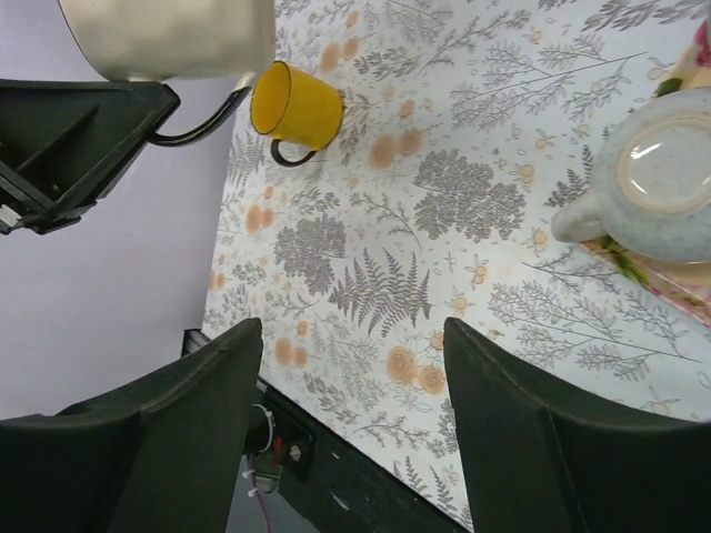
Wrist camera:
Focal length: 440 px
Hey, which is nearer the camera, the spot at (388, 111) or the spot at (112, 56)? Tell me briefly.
The spot at (112, 56), by the look of it.

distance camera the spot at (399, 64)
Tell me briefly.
Looks like 49 cm.

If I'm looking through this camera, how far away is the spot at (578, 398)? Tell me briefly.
8 cm.

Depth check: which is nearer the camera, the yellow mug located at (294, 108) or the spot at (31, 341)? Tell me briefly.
Closer: the yellow mug located at (294, 108)

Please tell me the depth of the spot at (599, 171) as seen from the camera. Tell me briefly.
I'd say 25 cm.

